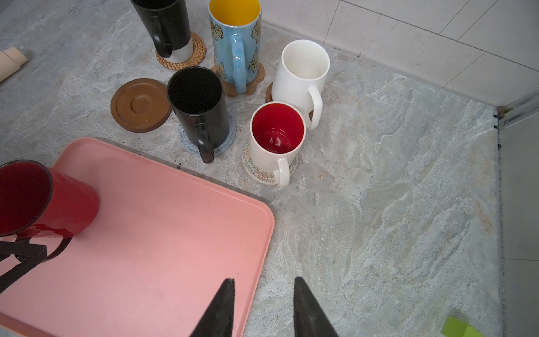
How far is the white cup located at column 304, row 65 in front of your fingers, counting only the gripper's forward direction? 13.7 in.
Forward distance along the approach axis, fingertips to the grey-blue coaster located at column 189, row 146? 11.1 in.
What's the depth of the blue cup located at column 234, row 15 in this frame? 13.2 in.
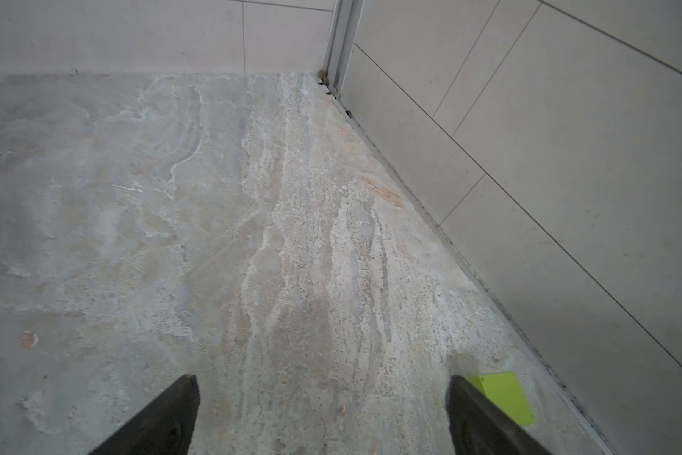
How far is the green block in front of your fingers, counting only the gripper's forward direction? 2.0 in.
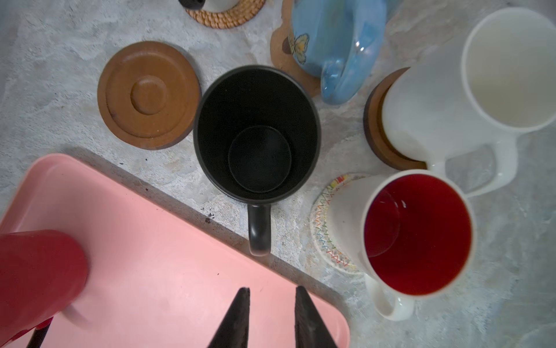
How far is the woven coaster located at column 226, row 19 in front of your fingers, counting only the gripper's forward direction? 8.6 in.
